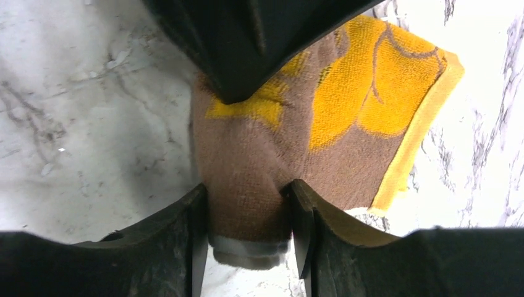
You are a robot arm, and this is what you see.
Prompt: Need to know: does aligning with the brown yellow towel at [330, 127] require a leftward move of the jaws? True or false?
Response: False

Prompt: I want to know how far the brown yellow towel at [330, 127] is from the camera. No need to be exact.
Response: 6 in.

